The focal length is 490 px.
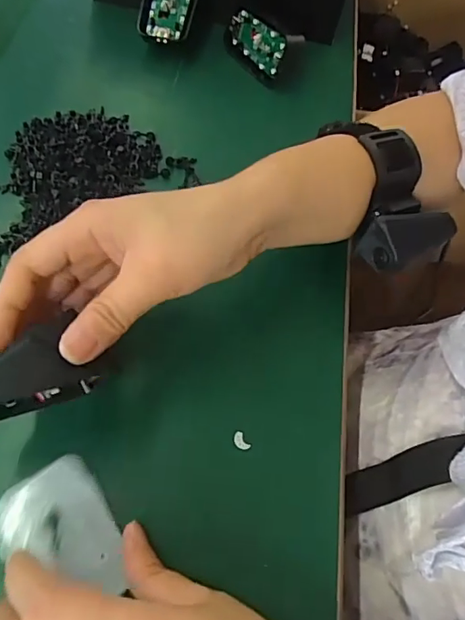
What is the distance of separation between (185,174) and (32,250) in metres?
0.159

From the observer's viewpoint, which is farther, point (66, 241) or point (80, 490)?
point (80, 490)

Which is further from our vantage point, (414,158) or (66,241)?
(414,158)

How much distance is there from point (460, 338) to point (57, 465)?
0.858ft

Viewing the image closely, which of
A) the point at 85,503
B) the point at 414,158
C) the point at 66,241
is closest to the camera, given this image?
the point at 66,241

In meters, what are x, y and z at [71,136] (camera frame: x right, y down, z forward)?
(-0.116, -0.126, 0.347)

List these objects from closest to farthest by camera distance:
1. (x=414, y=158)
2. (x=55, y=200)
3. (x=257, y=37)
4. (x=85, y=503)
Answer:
(x=85, y=503) → (x=414, y=158) → (x=55, y=200) → (x=257, y=37)

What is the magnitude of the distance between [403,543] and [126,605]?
0.542ft

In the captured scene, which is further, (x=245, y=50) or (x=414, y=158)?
(x=245, y=50)

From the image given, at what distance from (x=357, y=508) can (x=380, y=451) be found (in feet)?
0.125

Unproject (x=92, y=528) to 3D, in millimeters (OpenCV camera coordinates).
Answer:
(-69, 106, 247)

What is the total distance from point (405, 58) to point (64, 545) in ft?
2.607

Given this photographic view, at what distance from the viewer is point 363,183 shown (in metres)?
0.282

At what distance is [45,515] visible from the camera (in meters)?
0.244

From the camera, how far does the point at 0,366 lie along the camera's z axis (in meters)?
0.200

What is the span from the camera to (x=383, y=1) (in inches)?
30.55

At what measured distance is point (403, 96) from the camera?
67.8 centimetres

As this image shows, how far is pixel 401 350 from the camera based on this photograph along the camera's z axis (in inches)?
14.59

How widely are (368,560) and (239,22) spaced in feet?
1.358

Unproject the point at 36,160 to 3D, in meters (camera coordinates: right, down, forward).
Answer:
(-0.137, -0.105, 0.337)

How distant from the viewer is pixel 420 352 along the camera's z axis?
0.354 meters

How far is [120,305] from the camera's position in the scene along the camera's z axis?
0.225 metres

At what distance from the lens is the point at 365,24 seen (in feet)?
2.634
